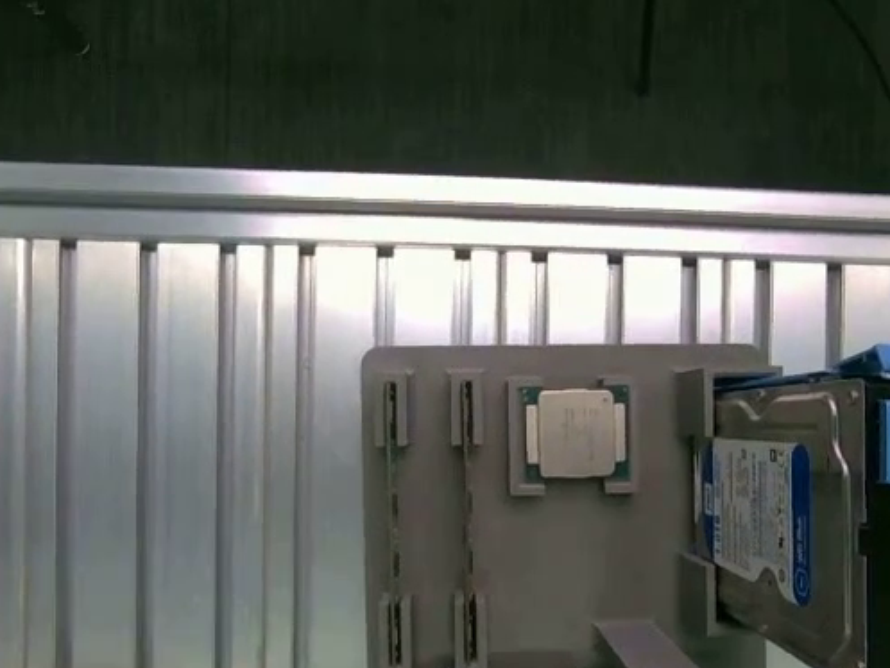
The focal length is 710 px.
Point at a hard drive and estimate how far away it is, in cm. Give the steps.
Location: (815, 468)
Endpoints: (810, 664), (822, 378)
Size in the image = √((822 - 810)² + (664 - 378)²) = 286 px
Physical size ≈ 10.1 cm
Depth = focal length · physical size / size in the image = 710 · 10.1 / 286 = 25.1 cm
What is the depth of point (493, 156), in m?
1.228
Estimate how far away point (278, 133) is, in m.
1.199
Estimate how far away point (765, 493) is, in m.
0.279
